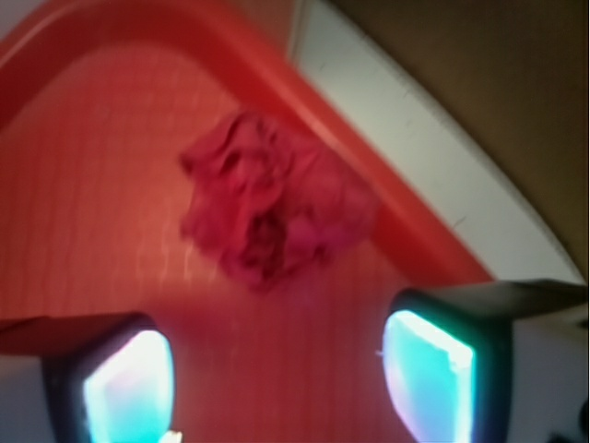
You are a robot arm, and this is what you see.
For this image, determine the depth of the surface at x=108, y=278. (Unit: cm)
Approximately 9.9 cm.

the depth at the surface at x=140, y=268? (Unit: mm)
The camera is 100 mm from the surface at x=140, y=268.

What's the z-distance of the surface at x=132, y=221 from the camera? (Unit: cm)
Estimated at 10.1 cm.

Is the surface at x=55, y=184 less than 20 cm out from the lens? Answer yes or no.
Yes.

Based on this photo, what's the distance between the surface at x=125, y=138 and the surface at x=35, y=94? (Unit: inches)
Roughly 1.5 in.

